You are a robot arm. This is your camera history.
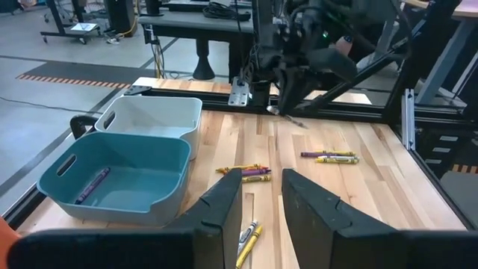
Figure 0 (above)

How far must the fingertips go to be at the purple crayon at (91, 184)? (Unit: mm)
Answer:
roughly 431 mm
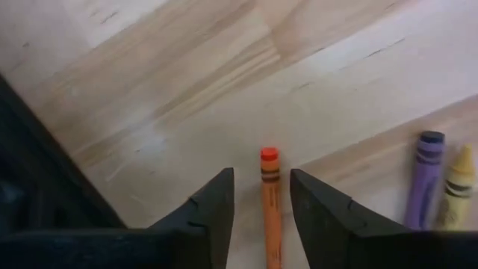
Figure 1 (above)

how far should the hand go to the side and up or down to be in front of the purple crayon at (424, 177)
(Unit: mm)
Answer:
69 mm to the right, then 4 mm up
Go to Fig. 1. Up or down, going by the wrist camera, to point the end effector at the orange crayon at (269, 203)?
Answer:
down
